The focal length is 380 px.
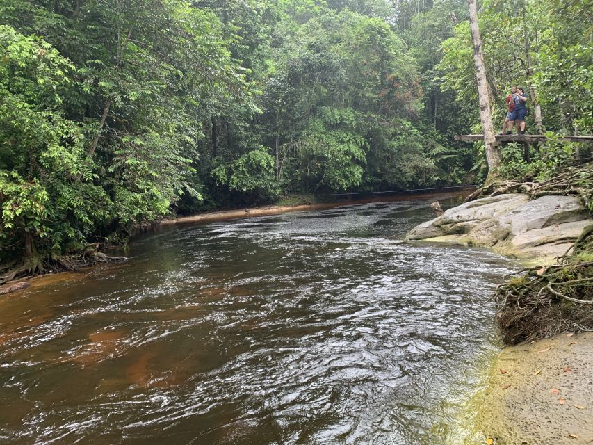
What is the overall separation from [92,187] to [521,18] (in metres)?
14.5

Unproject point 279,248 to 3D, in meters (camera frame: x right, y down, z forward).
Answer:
(-0.49, 0.77, 11.24)

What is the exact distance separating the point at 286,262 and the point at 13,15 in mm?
9534

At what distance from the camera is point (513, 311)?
3.98 metres

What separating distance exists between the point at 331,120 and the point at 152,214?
65.1 feet

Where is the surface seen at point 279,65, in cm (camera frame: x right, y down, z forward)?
(-120, -1136, 2747)

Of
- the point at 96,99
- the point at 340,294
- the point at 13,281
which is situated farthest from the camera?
the point at 96,99

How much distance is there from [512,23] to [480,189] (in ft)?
17.1

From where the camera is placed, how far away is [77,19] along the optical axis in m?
11.3

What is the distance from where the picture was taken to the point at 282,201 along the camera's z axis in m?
29.0

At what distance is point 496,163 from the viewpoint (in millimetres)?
13742

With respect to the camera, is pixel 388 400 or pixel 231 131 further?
pixel 231 131

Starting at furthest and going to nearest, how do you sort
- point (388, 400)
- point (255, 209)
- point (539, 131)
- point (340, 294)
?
point (255, 209), point (539, 131), point (340, 294), point (388, 400)

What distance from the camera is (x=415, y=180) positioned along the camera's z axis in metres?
32.2

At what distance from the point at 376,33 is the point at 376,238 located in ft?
72.9

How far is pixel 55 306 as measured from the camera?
267 inches

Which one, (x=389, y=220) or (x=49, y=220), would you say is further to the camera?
(x=389, y=220)

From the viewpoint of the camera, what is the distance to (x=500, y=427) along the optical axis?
2.68 meters

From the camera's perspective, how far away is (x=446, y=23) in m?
35.2

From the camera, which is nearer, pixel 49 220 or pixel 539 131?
pixel 49 220

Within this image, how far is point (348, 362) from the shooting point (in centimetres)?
407

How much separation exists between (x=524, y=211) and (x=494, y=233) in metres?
0.91

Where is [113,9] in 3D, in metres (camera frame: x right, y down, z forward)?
(-5.38, -6.28, 11.21)
